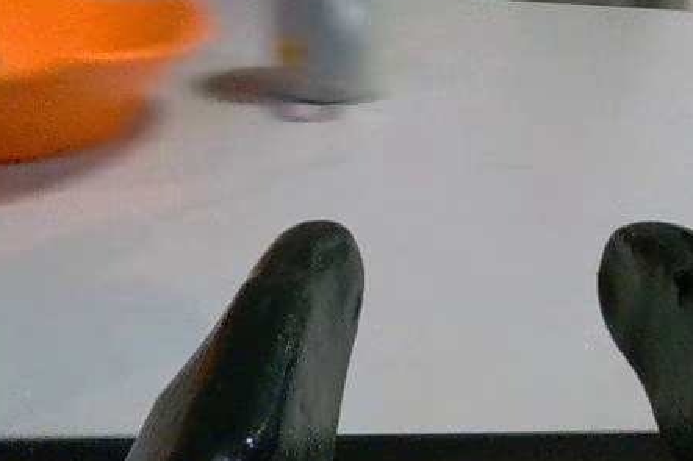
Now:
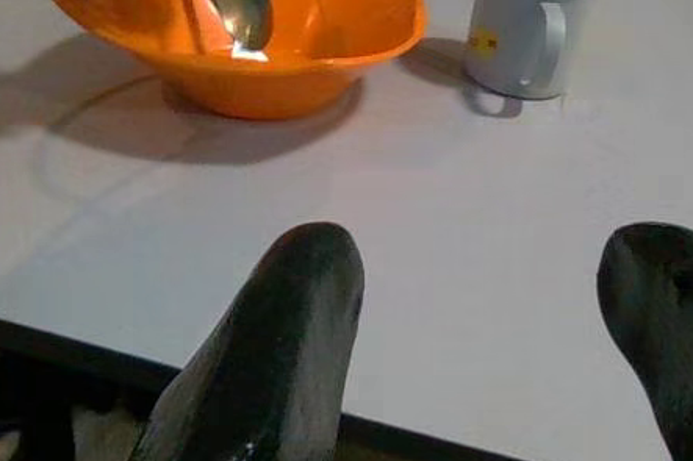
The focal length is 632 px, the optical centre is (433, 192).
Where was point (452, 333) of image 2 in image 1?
hidden
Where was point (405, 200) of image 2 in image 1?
[212, 209]
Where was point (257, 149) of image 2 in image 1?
[23, 190]
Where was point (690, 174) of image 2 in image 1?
[522, 139]
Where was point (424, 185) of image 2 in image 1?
[234, 192]
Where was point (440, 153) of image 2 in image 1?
[252, 162]
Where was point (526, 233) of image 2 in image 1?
[354, 216]
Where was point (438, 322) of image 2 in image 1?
hidden
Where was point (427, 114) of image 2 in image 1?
[237, 130]
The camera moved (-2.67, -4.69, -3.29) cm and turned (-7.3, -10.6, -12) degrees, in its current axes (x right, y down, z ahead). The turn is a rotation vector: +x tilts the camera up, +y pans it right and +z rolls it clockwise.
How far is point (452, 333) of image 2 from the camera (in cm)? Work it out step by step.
In image 1: hidden, so can't triangulate
Estimated depth: about 24.8 cm
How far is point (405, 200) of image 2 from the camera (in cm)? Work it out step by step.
In image 1: (212, 209)
Lens distortion: small
With the camera's turn undone = (212, 209) rotated by (7.3, 10.6, 12) degrees = (344, 97)
Disparity in y = 97 - 200 = -103 px
Pixels from centre = 97 - 192 = -95 px
Depth = (focal length * move down - pixels from centre * move ahead) / disparity = (632 * (-4.69) - (-95) * (-3.29)) / (-103) = (-2964.08 - 312.55) / (-103) = -3276.63 / (-103) = 31.8 cm
